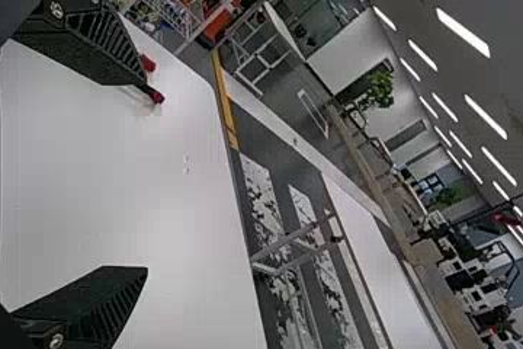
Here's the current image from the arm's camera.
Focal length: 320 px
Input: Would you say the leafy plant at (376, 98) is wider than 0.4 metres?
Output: yep
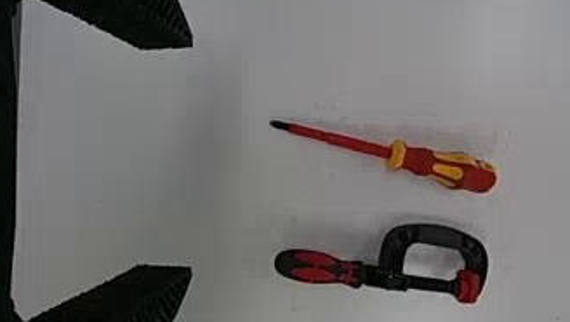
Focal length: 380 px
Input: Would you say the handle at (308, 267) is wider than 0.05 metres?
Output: nope
